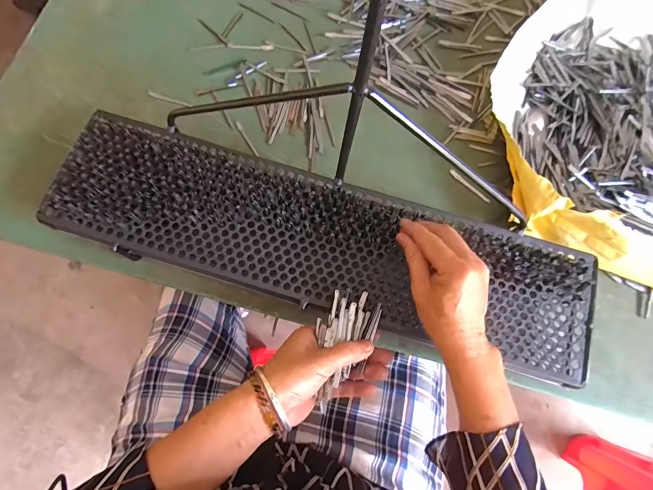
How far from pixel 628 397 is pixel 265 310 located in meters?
0.462

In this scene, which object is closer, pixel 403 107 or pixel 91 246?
pixel 91 246

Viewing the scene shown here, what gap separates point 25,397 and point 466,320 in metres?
1.229

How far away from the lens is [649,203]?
46.5 centimetres

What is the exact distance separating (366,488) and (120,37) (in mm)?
670

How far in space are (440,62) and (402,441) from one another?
21.01 inches

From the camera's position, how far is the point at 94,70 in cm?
49.9

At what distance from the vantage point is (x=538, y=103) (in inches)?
20.16

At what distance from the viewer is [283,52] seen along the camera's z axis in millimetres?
537

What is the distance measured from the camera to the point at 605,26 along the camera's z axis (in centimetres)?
56.9

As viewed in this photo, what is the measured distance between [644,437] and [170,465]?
130.2 centimetres

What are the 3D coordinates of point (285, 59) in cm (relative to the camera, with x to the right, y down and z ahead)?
(-6.2, -27.7, 53.5)

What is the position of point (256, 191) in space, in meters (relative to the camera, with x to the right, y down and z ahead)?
(-0.078, -0.059, 0.397)

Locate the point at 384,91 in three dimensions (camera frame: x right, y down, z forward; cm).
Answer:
(8.4, -22.2, 51.6)

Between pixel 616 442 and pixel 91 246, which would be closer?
pixel 91 246

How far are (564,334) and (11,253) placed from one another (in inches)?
55.82

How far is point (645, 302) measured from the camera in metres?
0.461

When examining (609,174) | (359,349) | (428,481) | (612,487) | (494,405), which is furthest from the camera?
(612,487)

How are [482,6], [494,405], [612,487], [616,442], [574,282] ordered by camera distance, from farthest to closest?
[616,442] > [612,487] > [482,6] > [574,282] > [494,405]

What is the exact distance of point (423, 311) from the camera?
0.323 m

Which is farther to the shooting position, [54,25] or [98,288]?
[98,288]

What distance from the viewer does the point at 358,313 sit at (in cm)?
36.8

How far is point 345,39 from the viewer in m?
0.547
